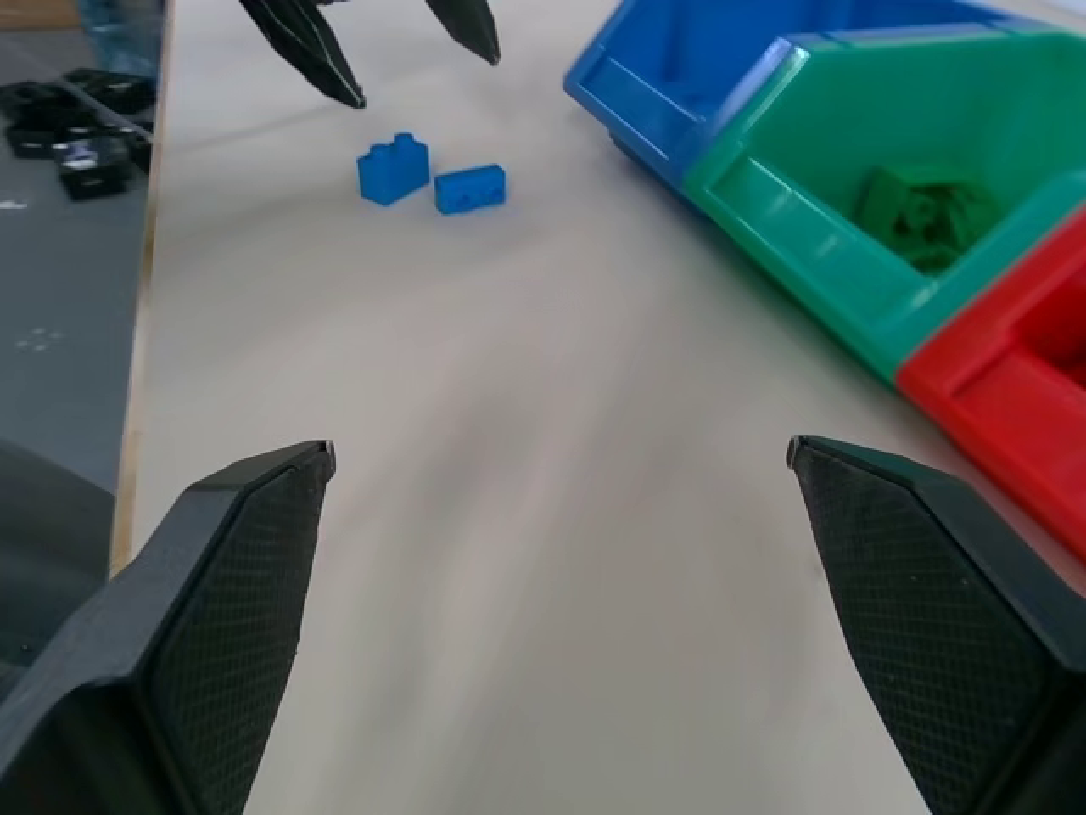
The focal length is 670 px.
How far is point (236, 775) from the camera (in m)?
0.068
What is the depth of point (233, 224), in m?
0.281
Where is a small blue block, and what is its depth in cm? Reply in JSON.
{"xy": [394, 168], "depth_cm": 29.1}
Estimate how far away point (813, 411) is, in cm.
21.1
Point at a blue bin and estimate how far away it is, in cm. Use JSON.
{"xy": [672, 67], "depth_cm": 34.4}
